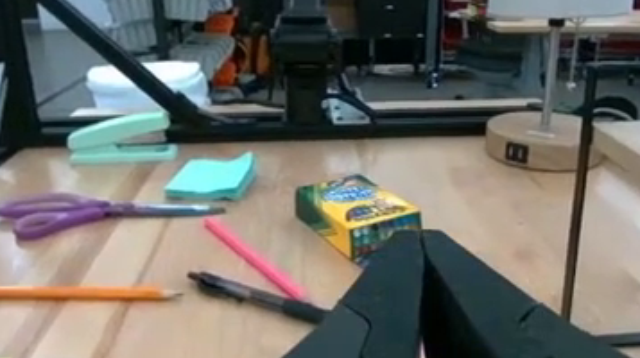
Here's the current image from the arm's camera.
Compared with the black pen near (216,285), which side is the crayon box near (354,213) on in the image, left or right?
Right
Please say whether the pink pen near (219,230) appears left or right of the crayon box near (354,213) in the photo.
Left
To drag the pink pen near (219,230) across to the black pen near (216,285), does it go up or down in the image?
Down
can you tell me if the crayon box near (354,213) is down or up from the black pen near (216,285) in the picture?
Up
